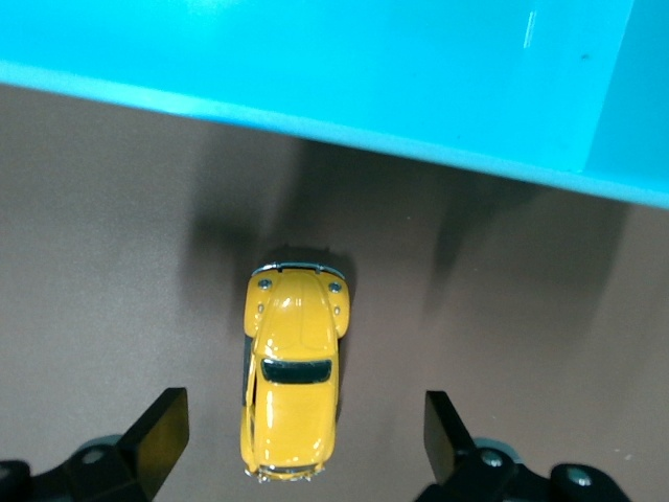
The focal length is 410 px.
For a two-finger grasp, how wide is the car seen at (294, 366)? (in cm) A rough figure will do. 4 centimeters
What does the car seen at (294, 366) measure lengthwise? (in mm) 103 millimeters
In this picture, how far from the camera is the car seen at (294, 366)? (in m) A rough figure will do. 0.18 meters
